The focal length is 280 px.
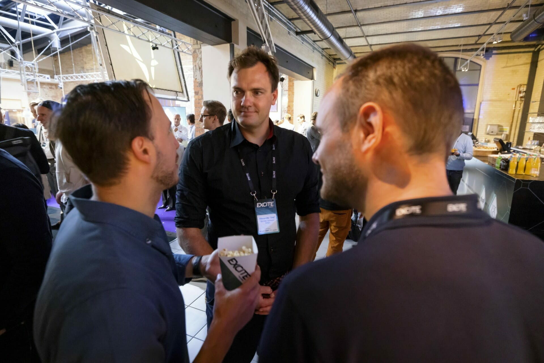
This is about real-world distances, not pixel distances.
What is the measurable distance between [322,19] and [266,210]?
17.7 ft

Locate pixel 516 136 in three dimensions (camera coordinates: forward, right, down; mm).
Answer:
(9914, 8787, -1606)

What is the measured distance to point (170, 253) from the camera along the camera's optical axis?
34.0 inches

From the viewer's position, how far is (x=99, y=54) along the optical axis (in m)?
6.38

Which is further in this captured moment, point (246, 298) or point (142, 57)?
point (142, 57)

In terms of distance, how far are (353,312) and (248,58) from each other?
4.82 feet

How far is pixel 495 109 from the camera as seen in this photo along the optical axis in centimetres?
1027

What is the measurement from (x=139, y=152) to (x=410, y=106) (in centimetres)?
71

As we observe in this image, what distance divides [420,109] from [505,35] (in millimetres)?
11218

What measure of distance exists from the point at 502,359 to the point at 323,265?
0.32 metres

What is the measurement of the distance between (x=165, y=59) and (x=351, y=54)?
545 centimetres

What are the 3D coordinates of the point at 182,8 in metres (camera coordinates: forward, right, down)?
(3.71, -1.21, -2.32)

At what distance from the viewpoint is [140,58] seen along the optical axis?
19.7 ft

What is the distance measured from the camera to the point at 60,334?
21.9 inches

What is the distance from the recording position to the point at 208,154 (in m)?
1.46

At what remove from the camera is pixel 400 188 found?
607mm

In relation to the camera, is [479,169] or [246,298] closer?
[246,298]

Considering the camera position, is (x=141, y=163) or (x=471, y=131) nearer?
(x=141, y=163)

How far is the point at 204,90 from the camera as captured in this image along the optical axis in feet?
17.0

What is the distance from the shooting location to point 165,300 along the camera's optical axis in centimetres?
69

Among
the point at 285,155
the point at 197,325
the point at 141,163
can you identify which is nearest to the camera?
the point at 141,163

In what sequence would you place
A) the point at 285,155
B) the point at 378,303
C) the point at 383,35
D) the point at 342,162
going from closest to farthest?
1. the point at 378,303
2. the point at 342,162
3. the point at 285,155
4. the point at 383,35

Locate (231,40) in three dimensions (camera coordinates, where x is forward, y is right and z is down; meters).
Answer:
(4.79, -0.71, -2.44)
